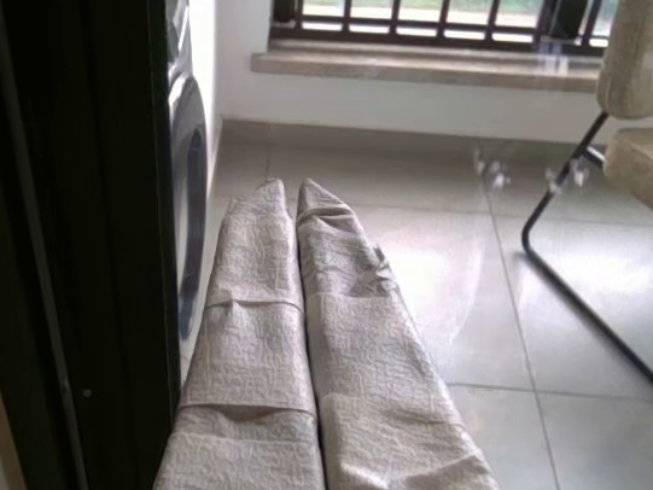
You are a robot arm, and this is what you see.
whether point (426, 40) is farther from the viewer than point (645, 392)
a: Yes b: No
a: Yes
For this image, determine the depth of point (458, 104).
a: 2.1 metres b: 4.2 metres c: 16.2 metres d: 8.3 metres
a: 2.1 metres
How far is point (392, 170) from me, looking through this camera?
a: 1.4 metres b: 2.1 metres
b: 2.1 metres
between point (62, 476) and point (12, 324) which is further from camera
a: point (12, 324) b: point (62, 476)
b: point (62, 476)
For this image, determine the depth of point (583, 474).
a: 3.1 metres b: 1.5 metres c: 2.1 metres d: 4.5 metres
b: 1.5 metres
How much is the distance from point (426, 40) to point (62, 476)?
a: 1.8 metres b: 8.3 metres c: 3.8 metres d: 0.8 metres
a: 1.8 metres
